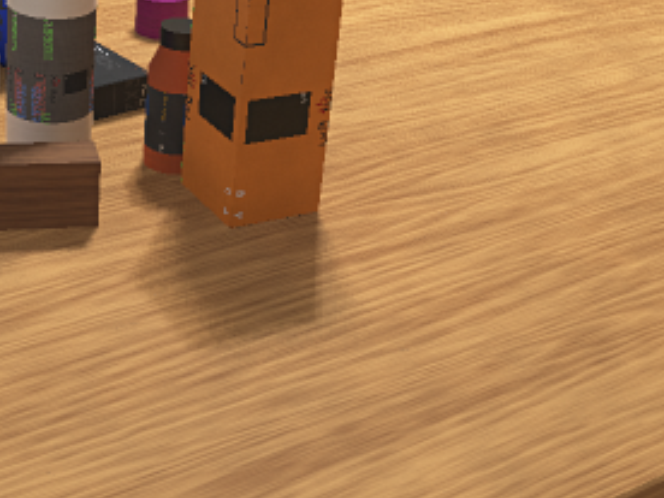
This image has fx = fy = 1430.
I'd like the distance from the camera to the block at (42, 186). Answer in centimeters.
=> 88.5 centimeters
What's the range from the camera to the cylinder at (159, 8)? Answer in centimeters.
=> 119.6 centimeters
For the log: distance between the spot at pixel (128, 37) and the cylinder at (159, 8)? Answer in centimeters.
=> 3.8 centimeters
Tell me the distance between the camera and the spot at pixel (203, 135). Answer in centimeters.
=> 93.6 centimeters
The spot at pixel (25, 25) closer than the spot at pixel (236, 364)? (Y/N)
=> N
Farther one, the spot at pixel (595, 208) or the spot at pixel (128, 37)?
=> the spot at pixel (128, 37)
